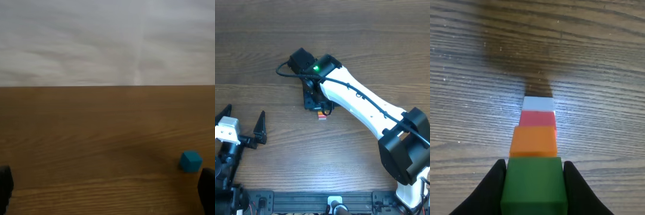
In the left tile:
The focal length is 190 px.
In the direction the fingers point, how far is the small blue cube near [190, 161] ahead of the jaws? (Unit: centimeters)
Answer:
19.6 cm or so.
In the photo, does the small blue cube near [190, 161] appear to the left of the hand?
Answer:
no
